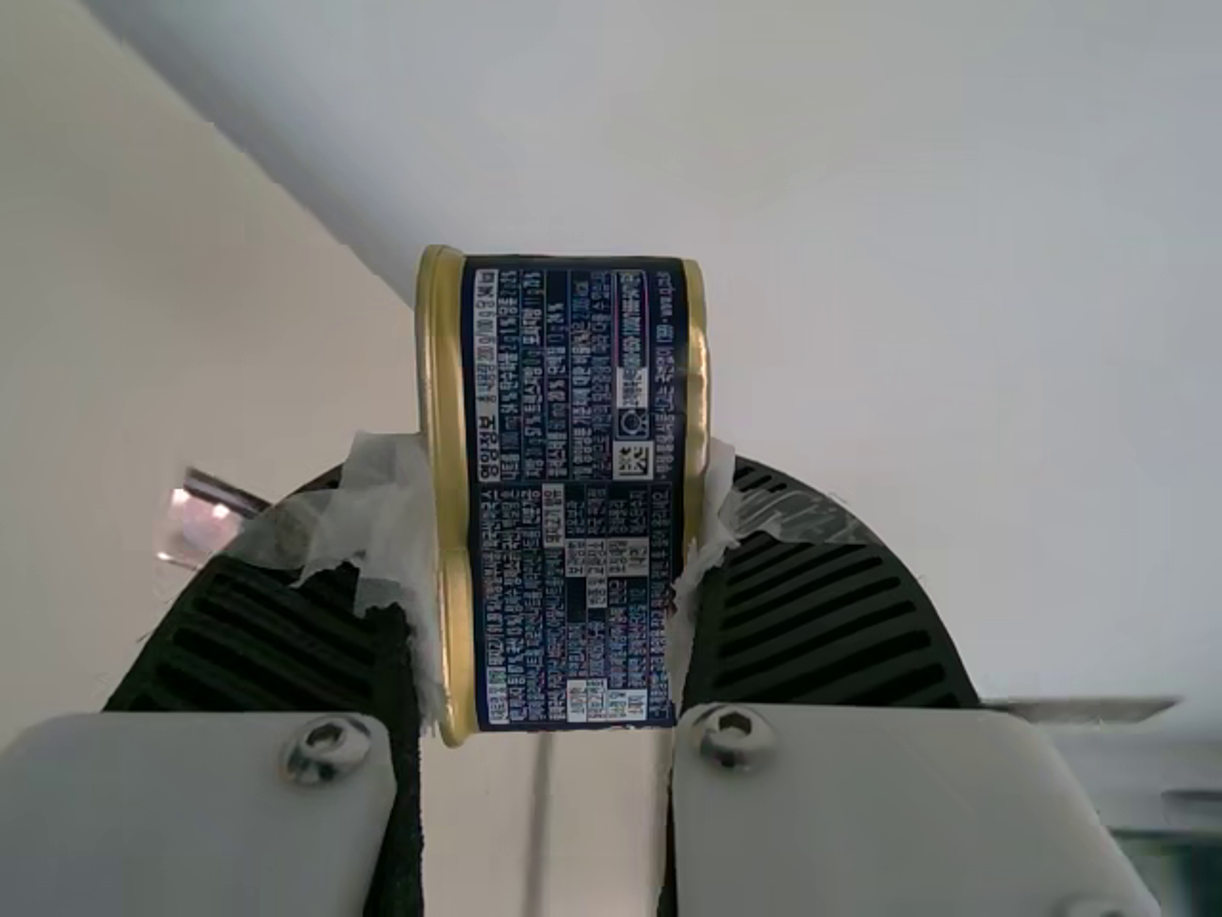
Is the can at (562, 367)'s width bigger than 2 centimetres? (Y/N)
Y
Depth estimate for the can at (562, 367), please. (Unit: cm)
11.4 centimetres
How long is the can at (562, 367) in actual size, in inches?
3.0 inches
